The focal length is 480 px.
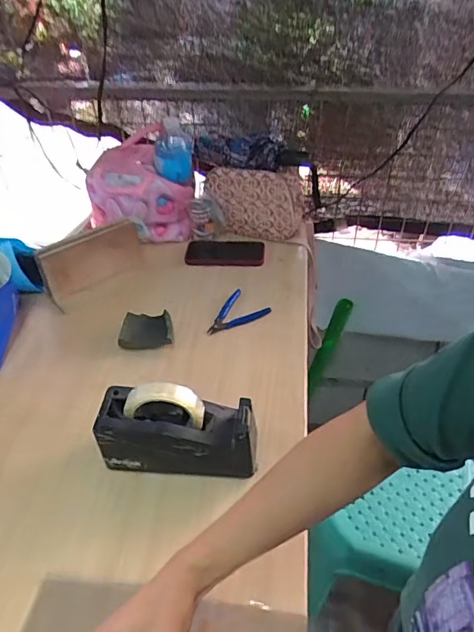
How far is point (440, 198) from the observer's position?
124.2 cm

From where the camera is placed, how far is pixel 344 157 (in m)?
1.169

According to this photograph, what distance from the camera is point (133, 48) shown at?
99.4 cm

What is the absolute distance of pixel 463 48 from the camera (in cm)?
104.3

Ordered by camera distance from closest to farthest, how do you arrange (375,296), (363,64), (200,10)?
(200,10), (363,64), (375,296)

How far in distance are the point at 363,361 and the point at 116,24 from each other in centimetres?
109.9

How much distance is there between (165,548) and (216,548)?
20.6 centimetres

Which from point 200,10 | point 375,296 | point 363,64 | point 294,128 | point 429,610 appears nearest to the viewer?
point 429,610

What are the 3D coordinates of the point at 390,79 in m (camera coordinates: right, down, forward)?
(0.342, -0.528, 1.069)

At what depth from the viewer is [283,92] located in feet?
3.538

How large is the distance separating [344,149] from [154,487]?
0.883 metres

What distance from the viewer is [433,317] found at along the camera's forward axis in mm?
1343

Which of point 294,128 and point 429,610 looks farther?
point 294,128

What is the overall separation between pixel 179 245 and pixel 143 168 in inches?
7.80

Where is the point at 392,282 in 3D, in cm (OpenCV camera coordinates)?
(42.6, -9.2, 131.2)

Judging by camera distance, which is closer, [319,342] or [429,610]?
[429,610]

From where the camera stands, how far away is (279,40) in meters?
0.983

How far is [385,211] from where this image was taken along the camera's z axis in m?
1.283

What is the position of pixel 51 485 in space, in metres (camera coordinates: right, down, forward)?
(-0.275, 0.251, 0.709)

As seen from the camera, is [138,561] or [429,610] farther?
[138,561]

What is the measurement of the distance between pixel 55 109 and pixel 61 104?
23 millimetres

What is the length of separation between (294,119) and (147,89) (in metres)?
0.345

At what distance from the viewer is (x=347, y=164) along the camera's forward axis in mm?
1188
